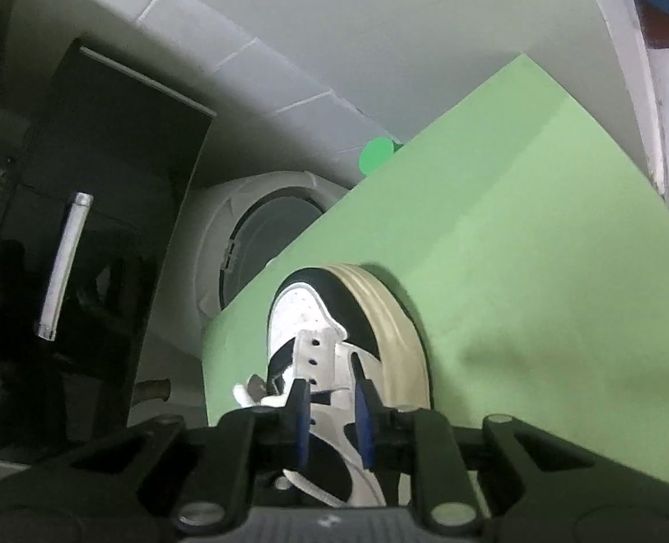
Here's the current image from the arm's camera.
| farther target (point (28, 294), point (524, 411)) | Point (28, 294) |
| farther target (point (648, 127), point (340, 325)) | Point (648, 127) |
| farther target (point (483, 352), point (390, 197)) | Point (390, 197) |
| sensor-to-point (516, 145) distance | 27.0cm |
